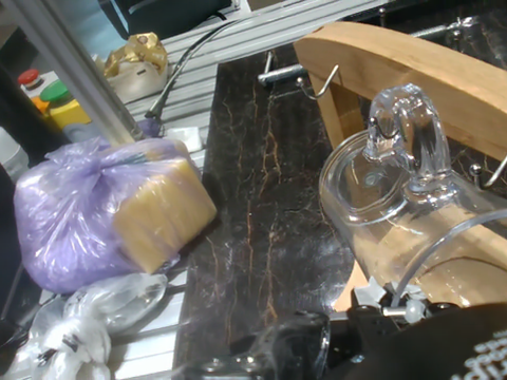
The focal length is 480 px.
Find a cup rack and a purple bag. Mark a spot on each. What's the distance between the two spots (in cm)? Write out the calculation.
Cup rack: at (456, 94), depth ≈ 21.1 cm
Purple bag: at (81, 216), depth ≈ 44.1 cm
Gap in the image plane ≈ 28.0 cm
Depth gap = 44.1 - 21.1 = 23.0 cm
Distance = √(gap in the image plane² + depth gap²) = √(28.0² + 23.0²) = 36.2 cm
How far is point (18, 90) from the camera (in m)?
0.620
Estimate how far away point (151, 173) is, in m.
0.469
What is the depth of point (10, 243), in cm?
50.0
